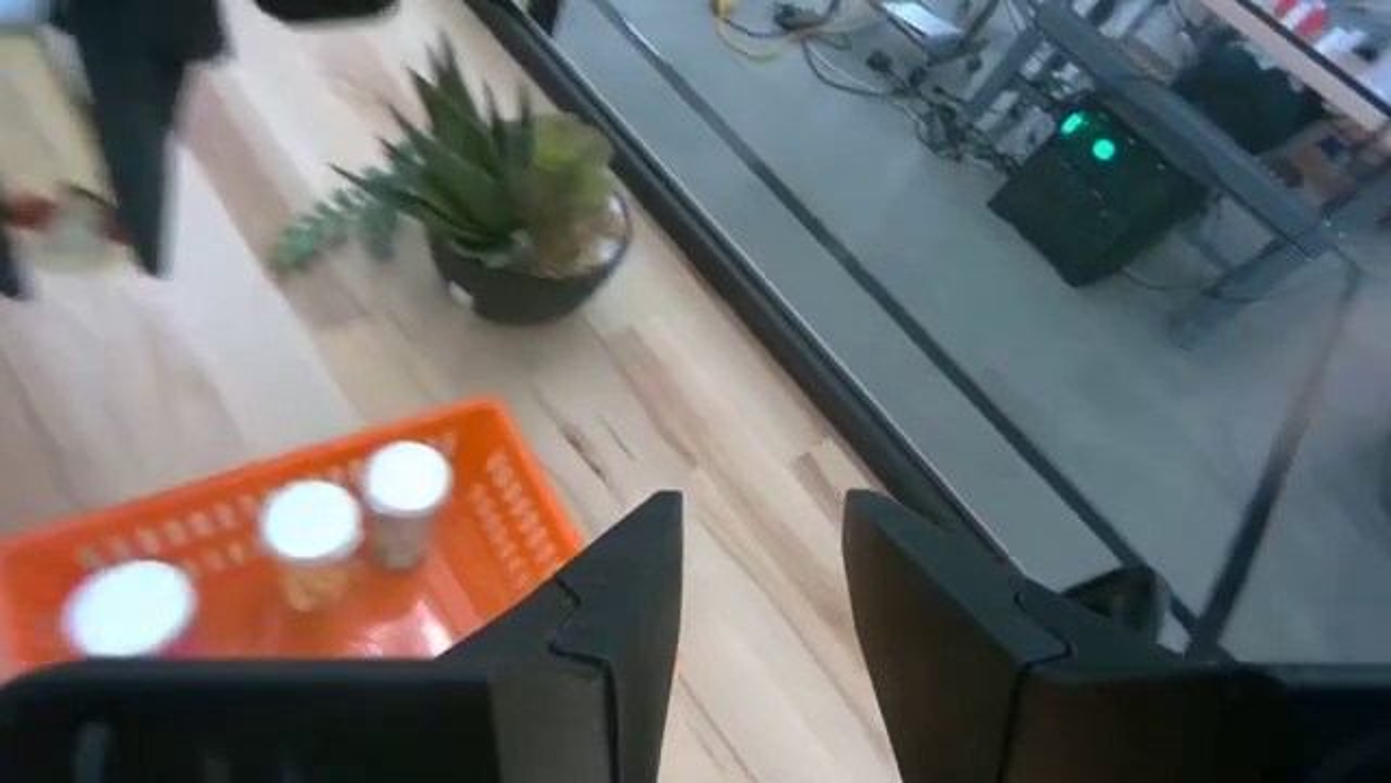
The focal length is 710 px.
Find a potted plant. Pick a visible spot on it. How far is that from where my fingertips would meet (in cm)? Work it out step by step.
Where the fingertips would meet: pixel (765, 515), depth ≈ 10.9 cm
Potted plant: pixel (500, 181), depth ≈ 29.6 cm
Forward = object depth - fingertip depth = 29.6 - 10.9 = 18.7 cm
Right of the fingertips ≈ -9.3 cm
Down from the fingertips ≈ -10.8 cm
Distance = sqrt(forward^2 + right^2 + down^2) = sqrt(18.7^2 + (-9.3)^2 + (-10.8)^2) = 23.5 cm
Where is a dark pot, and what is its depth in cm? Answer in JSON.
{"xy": [514, 296], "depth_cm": 33.4}
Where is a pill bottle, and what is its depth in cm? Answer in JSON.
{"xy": [311, 514], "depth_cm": 22.0}
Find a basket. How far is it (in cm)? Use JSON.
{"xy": [505, 533], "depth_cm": 28.7}
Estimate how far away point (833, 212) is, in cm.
222.0
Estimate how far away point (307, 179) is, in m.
0.374
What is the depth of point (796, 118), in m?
2.462
